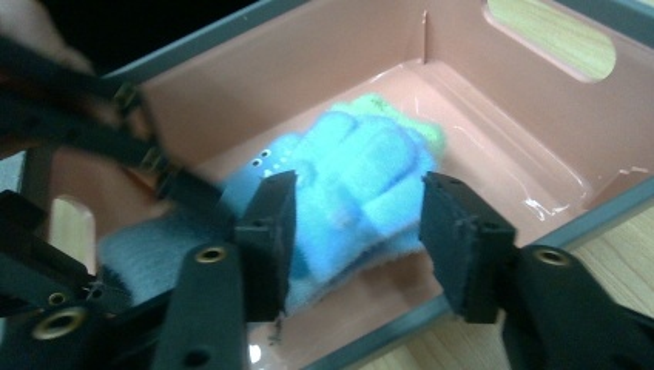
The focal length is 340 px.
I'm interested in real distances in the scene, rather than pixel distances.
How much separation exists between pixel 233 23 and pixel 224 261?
0.175 metres

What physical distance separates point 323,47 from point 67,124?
16.8cm

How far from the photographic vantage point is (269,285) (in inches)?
2.87

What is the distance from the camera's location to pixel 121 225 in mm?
204

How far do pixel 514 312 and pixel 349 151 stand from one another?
0.089 m

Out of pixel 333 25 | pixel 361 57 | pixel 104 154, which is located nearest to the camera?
pixel 104 154

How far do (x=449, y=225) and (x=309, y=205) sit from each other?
0.063m

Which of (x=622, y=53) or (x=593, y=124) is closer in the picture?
(x=622, y=53)

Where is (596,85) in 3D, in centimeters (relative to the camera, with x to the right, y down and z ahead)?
(12.5, -4.6, 15.4)

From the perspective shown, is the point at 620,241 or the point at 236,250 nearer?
the point at 236,250

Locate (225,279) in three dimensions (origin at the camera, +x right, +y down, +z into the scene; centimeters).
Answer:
(-1.9, 1.8, 6.2)

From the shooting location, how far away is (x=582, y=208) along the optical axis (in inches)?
6.91

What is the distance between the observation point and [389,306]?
17.3cm

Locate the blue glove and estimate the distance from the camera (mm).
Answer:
[355,185], 127 mm

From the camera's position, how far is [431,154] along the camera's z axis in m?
0.144

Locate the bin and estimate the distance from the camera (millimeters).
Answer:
[500,116], 218 millimeters

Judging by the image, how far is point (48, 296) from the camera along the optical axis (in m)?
0.093

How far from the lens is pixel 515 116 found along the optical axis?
0.210 metres

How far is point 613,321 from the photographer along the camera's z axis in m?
0.053
